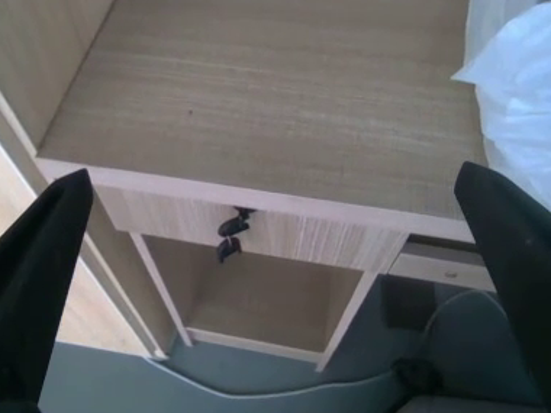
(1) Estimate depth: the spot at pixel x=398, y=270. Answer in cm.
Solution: 48.5 centimeters
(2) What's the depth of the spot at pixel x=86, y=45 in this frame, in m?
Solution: 0.423 meters
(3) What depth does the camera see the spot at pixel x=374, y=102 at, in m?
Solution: 0.415 meters
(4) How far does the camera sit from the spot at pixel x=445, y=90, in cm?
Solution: 42.7 centimeters
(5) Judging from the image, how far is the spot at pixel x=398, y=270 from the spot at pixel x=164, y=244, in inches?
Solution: 12.3 inches
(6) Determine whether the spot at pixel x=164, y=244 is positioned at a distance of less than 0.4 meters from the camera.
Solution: no
